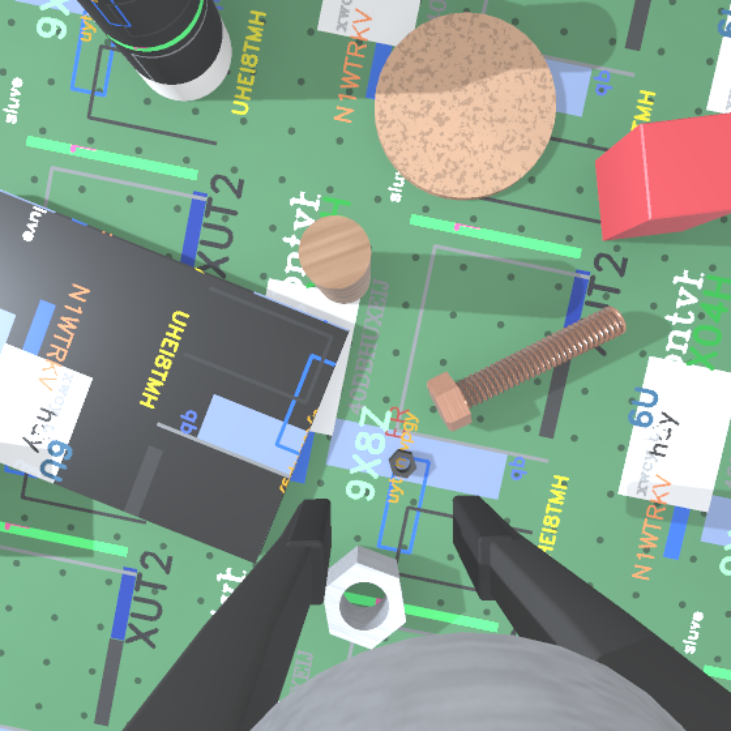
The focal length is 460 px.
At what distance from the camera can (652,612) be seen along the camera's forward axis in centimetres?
24.9

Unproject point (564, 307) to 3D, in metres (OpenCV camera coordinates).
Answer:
(0.104, -0.030, 0.242)

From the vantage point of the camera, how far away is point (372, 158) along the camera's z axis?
0.240 m

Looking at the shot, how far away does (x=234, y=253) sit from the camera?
0.796ft

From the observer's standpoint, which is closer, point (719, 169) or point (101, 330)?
point (719, 169)

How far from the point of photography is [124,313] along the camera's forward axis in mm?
234

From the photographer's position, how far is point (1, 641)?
252mm

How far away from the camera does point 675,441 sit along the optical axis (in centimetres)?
24.5

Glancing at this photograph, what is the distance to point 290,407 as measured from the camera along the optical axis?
236 mm

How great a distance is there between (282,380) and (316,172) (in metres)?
0.109

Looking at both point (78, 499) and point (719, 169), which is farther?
point (78, 499)

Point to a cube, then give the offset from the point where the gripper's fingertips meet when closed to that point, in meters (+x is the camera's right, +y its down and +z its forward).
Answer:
[666,176], offset (0.120, -0.134, 0.043)

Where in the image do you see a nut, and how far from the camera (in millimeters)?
[405, 471], 241 millimeters

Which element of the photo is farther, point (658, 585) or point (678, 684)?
point (658, 585)

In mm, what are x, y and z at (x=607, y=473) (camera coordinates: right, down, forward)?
(129, 57, 246)

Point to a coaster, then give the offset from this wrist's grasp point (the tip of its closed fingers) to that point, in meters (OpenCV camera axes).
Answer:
(465,106), offset (0.042, -0.184, 0.078)

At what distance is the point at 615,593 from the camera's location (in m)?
0.248

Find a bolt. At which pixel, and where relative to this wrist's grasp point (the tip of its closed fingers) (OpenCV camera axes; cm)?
(521, 366), offset (6.7, -5.3, 7.0)

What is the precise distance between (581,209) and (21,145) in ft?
0.962

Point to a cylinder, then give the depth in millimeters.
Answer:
(337,257), 178 millimeters

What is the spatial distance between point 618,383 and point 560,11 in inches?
7.61

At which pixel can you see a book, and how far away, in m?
(152, 380), 0.236 m

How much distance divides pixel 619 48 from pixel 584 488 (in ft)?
0.749
